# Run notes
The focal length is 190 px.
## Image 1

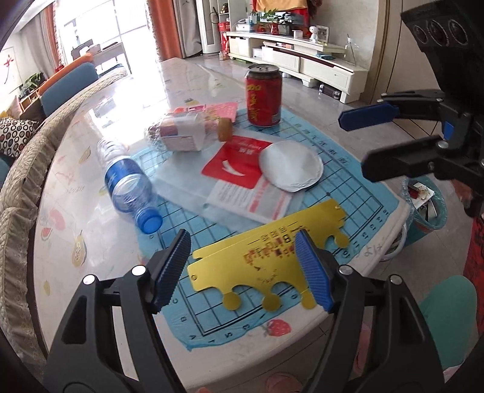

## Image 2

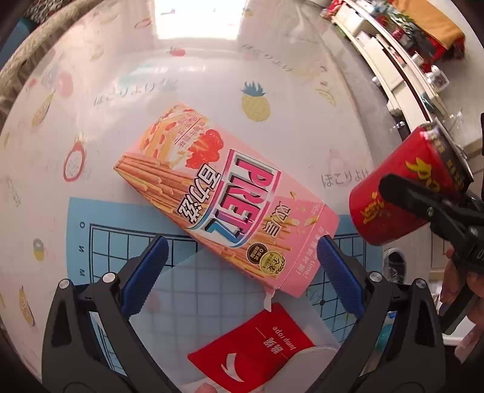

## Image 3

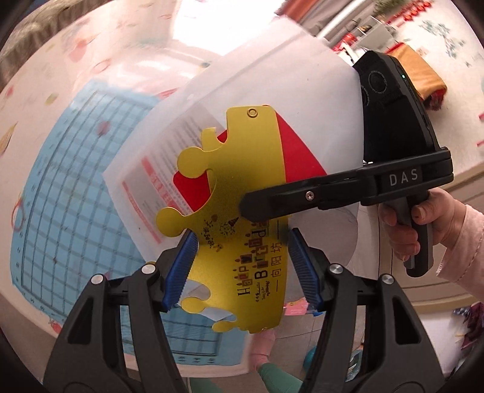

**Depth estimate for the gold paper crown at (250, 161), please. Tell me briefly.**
11.5 centimeters, roughly.

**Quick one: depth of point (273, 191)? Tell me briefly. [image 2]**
12.9 centimeters from the camera.

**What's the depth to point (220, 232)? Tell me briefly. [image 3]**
About 12.2 centimeters from the camera.

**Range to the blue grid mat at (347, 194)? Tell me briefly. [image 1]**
Close to 22.8 centimeters.

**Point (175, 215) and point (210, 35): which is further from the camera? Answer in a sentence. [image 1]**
That's point (210, 35).

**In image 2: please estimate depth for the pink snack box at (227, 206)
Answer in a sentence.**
It's roughly 12.0 centimeters from the lens.

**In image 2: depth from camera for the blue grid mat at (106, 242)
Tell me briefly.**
Roughly 11.3 centimeters from the viewpoint.

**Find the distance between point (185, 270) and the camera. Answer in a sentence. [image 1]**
It's 17.9 centimeters away.

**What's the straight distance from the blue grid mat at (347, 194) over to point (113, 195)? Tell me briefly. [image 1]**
approx 29.6 centimeters

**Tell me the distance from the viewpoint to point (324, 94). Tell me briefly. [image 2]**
Somewhere near 20.9 centimeters.

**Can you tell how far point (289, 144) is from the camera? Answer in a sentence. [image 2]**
It's 17.1 centimeters away.

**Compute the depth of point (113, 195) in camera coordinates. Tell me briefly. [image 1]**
18.2 centimeters from the camera.

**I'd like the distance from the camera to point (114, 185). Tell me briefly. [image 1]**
Maybe 18.5 centimeters.

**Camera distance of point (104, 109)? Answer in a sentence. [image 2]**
That's 13.7 centimeters.

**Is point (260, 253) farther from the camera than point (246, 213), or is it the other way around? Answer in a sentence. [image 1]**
Point (246, 213) is more distant.

